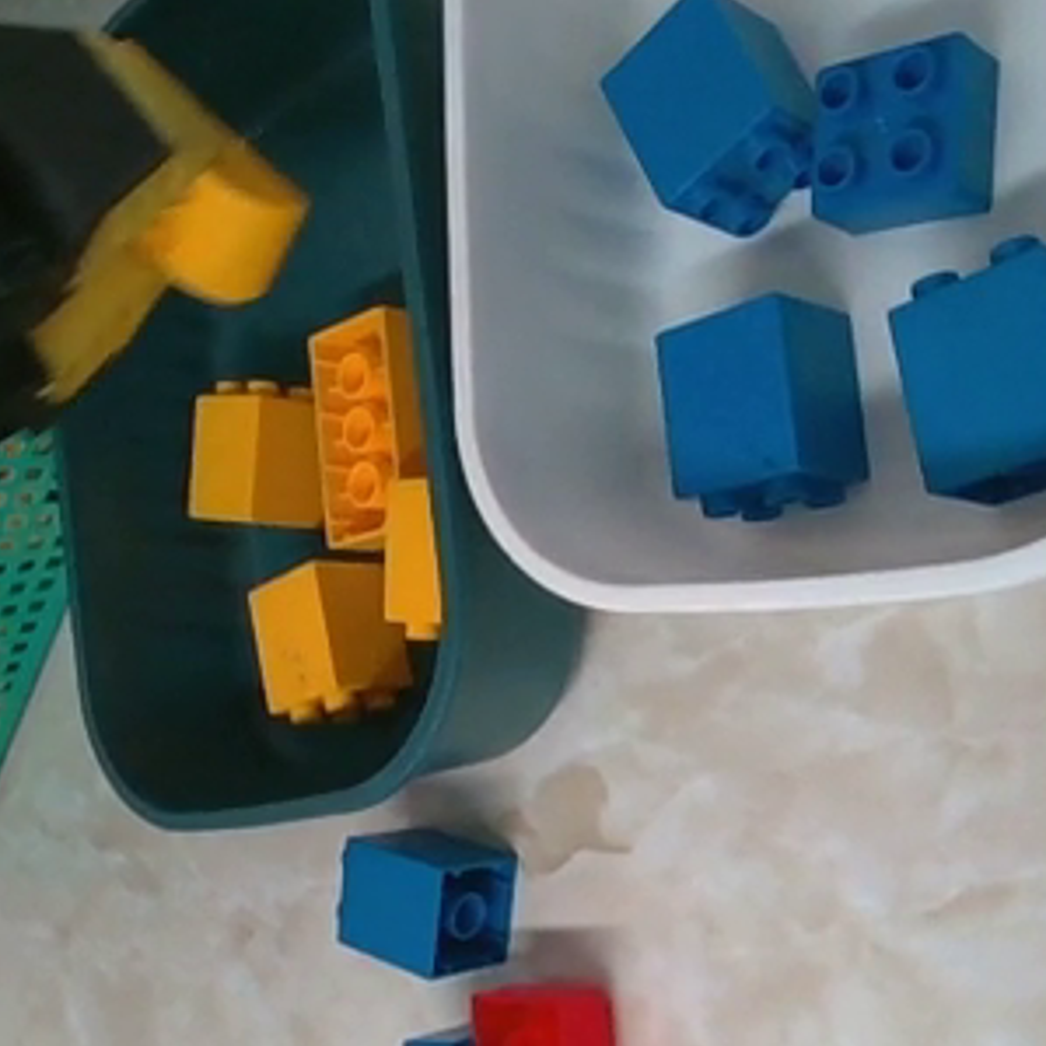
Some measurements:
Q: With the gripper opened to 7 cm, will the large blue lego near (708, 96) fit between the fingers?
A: Yep
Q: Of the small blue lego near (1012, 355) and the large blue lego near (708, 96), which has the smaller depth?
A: The small blue lego
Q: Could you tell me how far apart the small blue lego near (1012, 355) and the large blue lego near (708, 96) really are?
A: 9.4 cm
